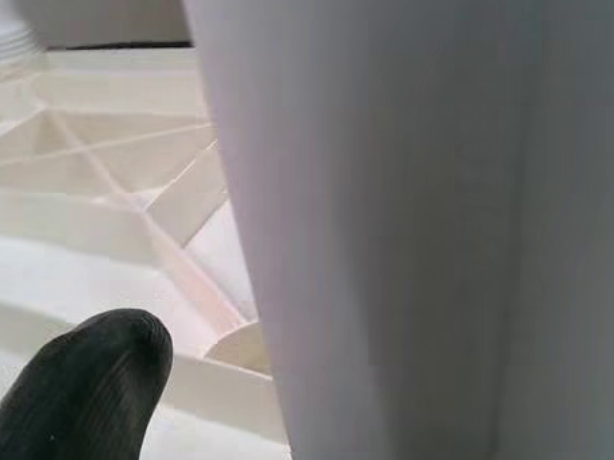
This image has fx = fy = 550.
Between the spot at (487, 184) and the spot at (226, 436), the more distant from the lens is the spot at (226, 436).
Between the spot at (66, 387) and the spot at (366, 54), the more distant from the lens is the spot at (66, 387).
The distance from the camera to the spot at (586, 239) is 49 mm.
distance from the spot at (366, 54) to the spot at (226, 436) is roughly 113 mm
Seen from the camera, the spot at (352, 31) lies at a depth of 43 mm.
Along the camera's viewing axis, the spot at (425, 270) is 50 mm out.
